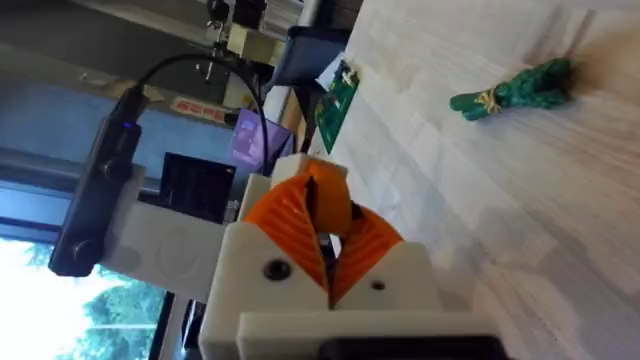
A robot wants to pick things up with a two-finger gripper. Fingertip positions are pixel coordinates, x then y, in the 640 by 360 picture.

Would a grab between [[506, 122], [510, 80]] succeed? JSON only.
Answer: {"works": true}

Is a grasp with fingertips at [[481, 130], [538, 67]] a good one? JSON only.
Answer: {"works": false, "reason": "slips"}

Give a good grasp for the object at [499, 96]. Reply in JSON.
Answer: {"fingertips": [[510, 135], [518, 63]]}

